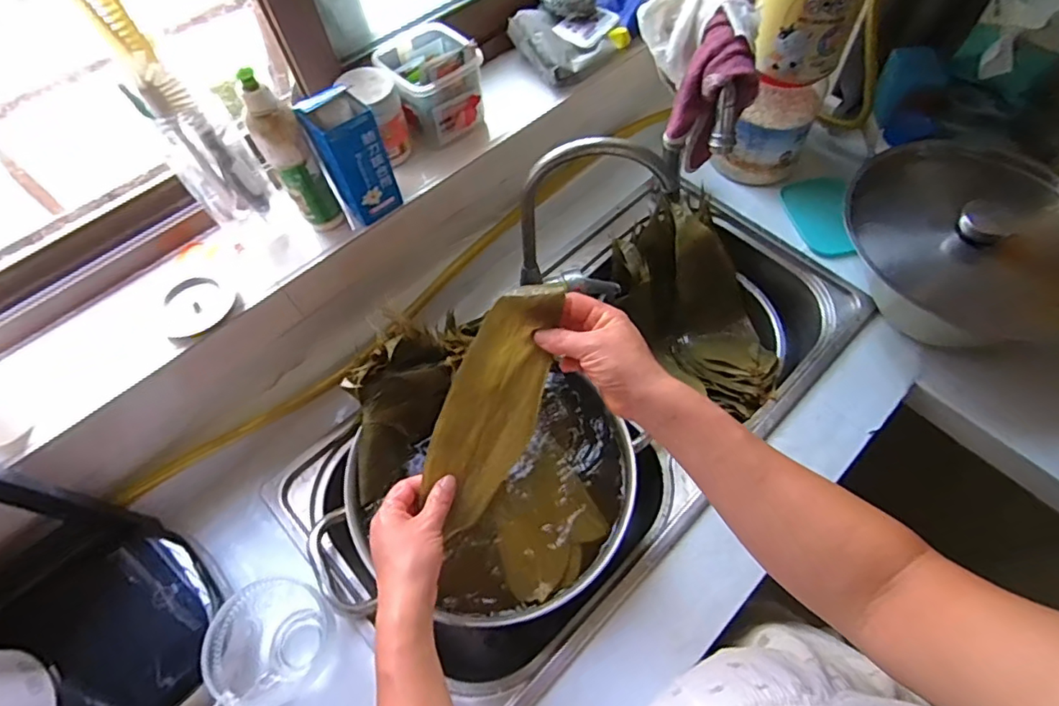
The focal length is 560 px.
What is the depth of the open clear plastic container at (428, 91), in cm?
67.7
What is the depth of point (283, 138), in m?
0.548
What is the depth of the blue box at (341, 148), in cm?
59.2
